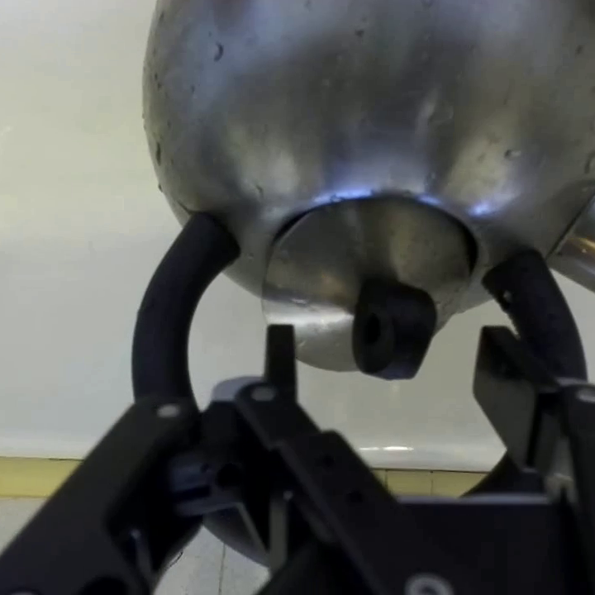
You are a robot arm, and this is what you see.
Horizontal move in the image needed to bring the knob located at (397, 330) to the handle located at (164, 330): left.
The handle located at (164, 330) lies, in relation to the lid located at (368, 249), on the left side of it in the image.
